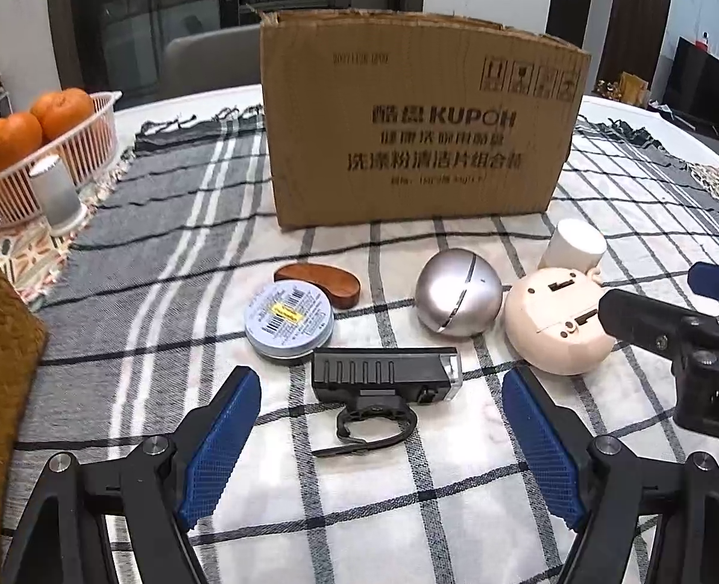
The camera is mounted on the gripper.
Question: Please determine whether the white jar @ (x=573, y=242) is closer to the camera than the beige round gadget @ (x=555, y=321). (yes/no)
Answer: No

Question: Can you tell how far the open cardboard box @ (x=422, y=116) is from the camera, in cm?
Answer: 21.7 cm

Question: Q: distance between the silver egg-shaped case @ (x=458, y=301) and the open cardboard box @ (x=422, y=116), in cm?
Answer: 12.1 cm

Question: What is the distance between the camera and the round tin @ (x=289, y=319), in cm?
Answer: 19.6 cm

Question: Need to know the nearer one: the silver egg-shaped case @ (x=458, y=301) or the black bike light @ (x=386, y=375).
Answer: The black bike light

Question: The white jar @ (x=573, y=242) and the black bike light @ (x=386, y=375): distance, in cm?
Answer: 15.2 cm

